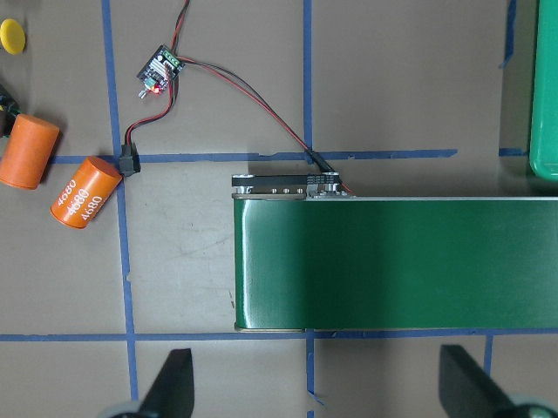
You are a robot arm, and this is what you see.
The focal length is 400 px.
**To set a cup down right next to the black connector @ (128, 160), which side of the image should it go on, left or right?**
Left

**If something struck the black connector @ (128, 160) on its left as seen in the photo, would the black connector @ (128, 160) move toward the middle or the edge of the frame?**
The middle

